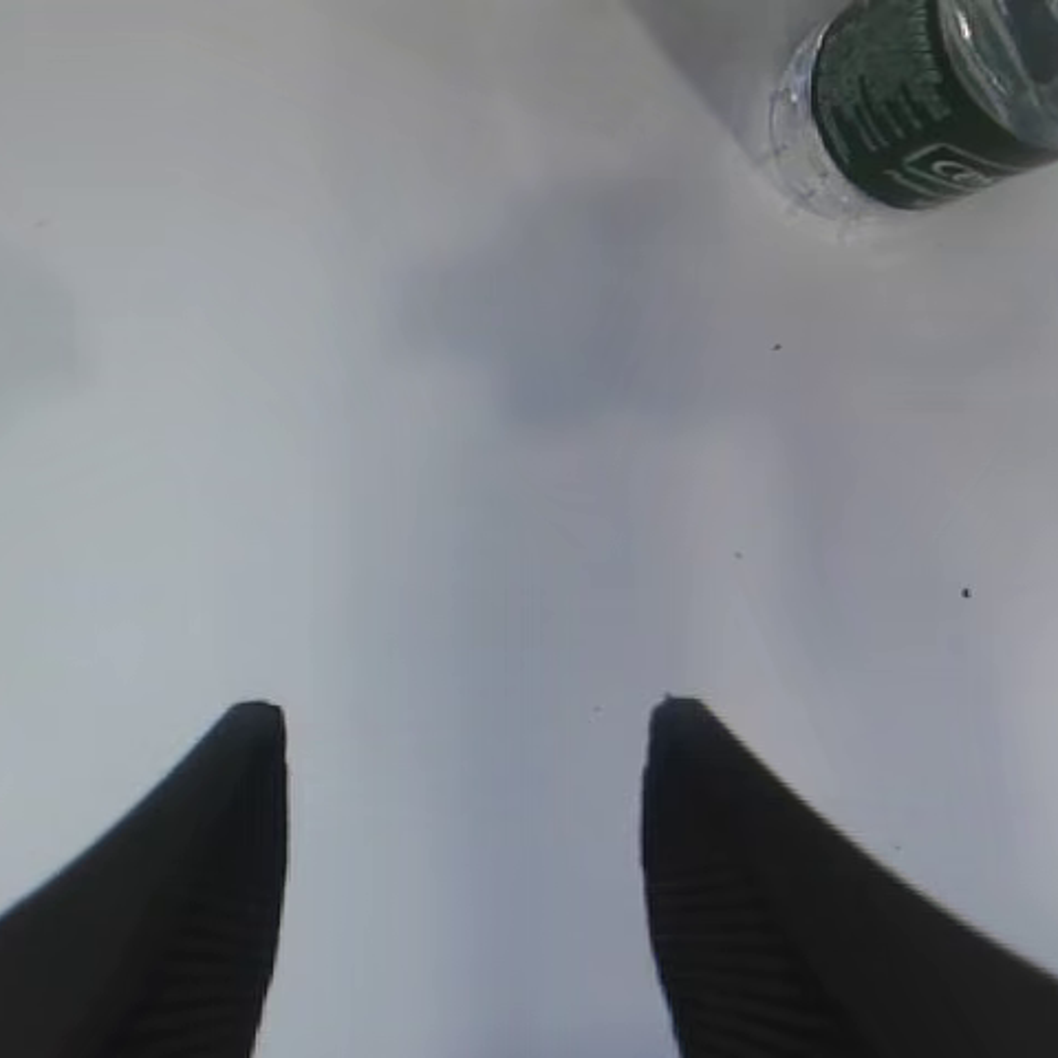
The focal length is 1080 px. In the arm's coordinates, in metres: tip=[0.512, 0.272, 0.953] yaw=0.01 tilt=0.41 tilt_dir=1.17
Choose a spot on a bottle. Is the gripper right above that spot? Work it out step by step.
Bottle: pixel (911, 104)
Spot straight below the gripper: (345, 614)
Error right in the image ≈ 0.123 m
Error up in the image ≈ 0.122 m
Image right, in the arm's axes = (cos(yaw), sin(yaw)) = (cos(0.01), sin(0.01)) = (1.000, 0.010)
Image up, in the arm's axes = (-sin(yaw), cos(yaw)) = (-0.010, 1.000)
Move = error right × image right + error up × image up = 0.123 × (1.000, 0.010) + 0.122 × (-0.010, 1.000) = (0.122, 0.123) m
New position = tip + move = (0.512, 0.272) + (0.122, 0.123) = (0.634, 0.395) m
Length of the move = √(0.122² + 0.123²) = 0.173 m
Lined up (within 0.02 m)? 0.173 ≥ 0.02, so no
